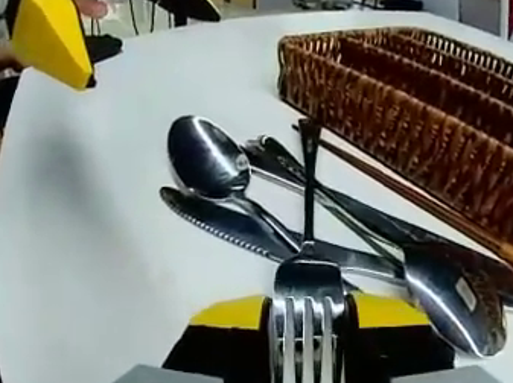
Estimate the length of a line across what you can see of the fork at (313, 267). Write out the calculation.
Physical size ≈ 2.3 cm
Edge pixels: (279, 267), (338, 267)
Apparent size = 338 - 279 = 59 px
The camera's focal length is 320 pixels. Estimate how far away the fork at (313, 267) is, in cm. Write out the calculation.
Distance from the camera = focal length * physical size / apparent size = 320 * 2.3 / 59 = 12.5 cm
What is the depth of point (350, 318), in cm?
9.1
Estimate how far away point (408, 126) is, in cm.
18.9
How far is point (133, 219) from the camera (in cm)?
15.2
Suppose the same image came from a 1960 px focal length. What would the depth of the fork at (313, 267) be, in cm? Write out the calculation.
Distance from the camera = focal length * physical size / apparent size = 1960 * 2.3 / 59 = 76.4 cm
